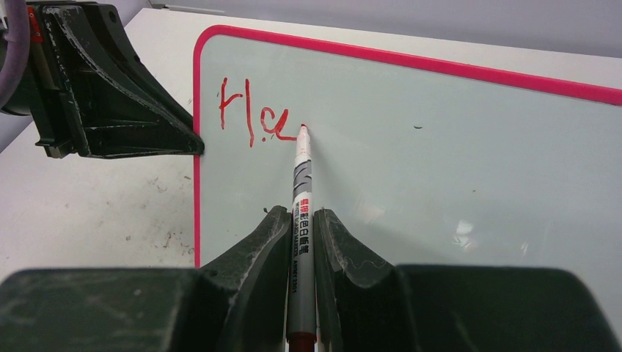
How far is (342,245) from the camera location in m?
0.10

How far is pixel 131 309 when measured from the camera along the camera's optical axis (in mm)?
30

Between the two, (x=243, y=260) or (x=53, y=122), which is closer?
(x=243, y=260)

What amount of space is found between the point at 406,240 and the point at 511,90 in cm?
9.4

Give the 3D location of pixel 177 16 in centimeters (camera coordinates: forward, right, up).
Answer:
(68.7, -28.6, 34.7)

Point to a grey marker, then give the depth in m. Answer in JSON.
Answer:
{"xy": [302, 183], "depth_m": 0.157}

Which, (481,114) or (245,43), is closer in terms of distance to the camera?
(481,114)

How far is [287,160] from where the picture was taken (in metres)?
0.21

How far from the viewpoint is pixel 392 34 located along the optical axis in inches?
21.11

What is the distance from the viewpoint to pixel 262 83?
0.20 m

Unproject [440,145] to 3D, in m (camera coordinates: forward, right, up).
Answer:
(0.164, 0.068, 0.016)

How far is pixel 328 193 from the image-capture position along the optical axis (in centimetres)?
20.1

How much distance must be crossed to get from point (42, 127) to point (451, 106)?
0.25 m

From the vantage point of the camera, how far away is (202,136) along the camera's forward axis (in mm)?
241

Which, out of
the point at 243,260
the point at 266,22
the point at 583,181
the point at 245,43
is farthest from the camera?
the point at 266,22

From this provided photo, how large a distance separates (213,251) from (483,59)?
1.517 feet

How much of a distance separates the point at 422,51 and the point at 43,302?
0.56 meters

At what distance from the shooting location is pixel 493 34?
479mm
